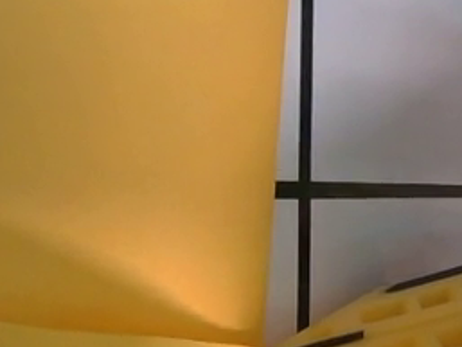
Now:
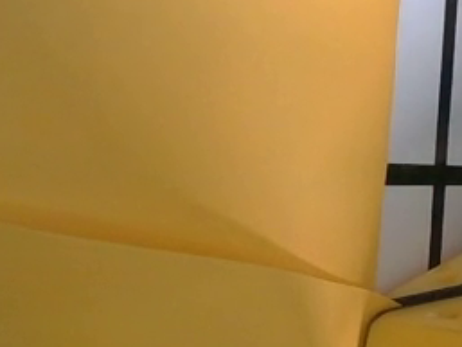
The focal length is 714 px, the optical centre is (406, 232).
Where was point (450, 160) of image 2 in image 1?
[314, 177]
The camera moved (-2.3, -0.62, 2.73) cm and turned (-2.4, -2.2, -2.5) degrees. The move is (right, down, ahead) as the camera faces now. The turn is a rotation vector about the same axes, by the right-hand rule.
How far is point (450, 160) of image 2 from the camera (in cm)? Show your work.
Match in image 1: (314, 177)
Lens distortion: small
With the camera's turn undone = (314, 177) rotated by (2.4, 2.2, 2.5) degrees = (345, 144)
Disparity in x = 345 - 450 = -105 px
Pixels from centre = 345 - 406 = -61 px
Depth = (focal length × move right - pixels from centre × move ahead) / disparity = (714 × (-2.3) - (-61) × 2.73) / (-105) = (-1642.2 - (-166.53)) / (-105) = -1475.67 / (-105) = 14.1 cm
